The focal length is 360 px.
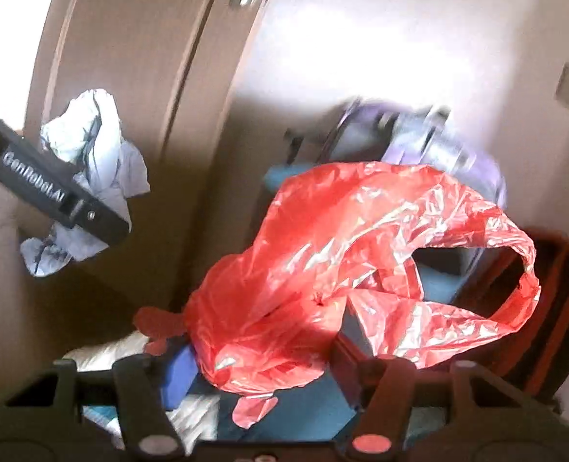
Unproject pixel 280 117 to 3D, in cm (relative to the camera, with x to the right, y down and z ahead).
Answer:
(-0.9, -26.6, 82.5)

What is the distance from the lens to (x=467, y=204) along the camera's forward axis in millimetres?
142

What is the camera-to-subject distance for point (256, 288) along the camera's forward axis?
118 mm

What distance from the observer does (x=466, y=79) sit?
0.606 m

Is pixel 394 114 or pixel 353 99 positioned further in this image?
pixel 353 99

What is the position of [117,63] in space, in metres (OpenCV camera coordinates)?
(-0.440, -0.460, 0.827)

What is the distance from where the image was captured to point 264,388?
0.403 ft

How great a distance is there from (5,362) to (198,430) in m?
0.657

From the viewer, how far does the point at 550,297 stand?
51.0 cm

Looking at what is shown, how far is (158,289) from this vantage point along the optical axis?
3.268ft

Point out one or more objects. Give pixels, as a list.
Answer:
- red bag [337, 265]

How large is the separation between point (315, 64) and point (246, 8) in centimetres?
20.2

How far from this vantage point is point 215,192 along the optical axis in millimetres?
943

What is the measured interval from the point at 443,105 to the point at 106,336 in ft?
3.307

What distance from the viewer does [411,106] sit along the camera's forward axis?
2.212 feet

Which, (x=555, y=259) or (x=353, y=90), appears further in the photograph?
(x=353, y=90)

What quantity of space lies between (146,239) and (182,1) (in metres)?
0.642

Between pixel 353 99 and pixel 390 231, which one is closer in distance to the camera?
pixel 390 231
